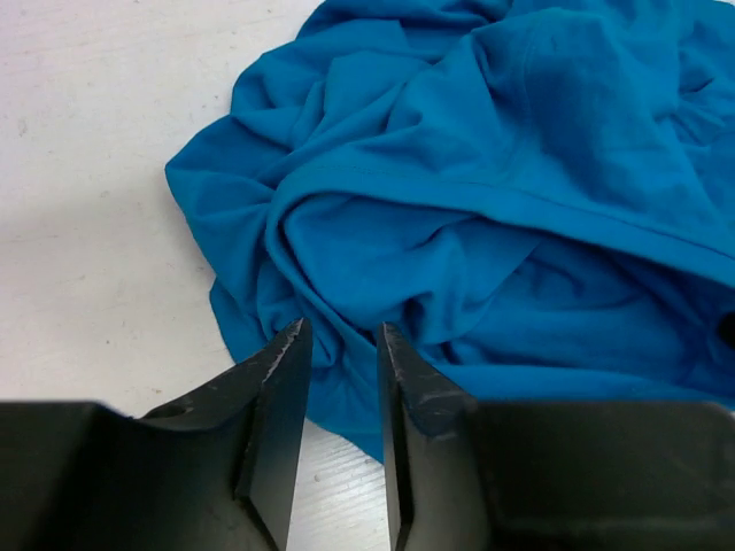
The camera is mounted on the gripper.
Prompt: How far from the camera would you say the spot at (476, 347) is?
1: 0.21 meters
2: 0.14 meters
3: 0.09 meters
4: 0.33 meters
Response: 1

Prompt: How far off is the spot at (87, 369) from whoever took this picture?
1: 0.11 meters
2: 0.22 meters
Response: 2

Prompt: What's the camera's distance to the spot at (24, 68)?
1: 0.13 meters
2: 0.23 meters
Response: 2

Prompt: What's the camera depth reading for the spot at (252, 441)?
1: 0.07 meters
2: 0.10 meters
Response: 1

Prompt: the depth at the spot at (71, 163)?
1: 0.03 meters
2: 0.23 meters
3: 0.06 meters
4: 0.11 meters
Response: 2

Prompt: How far from the spot at (231, 94) is the spot at (24, 68)?
1: 0.10 meters
2: 0.06 meters
Response: 1

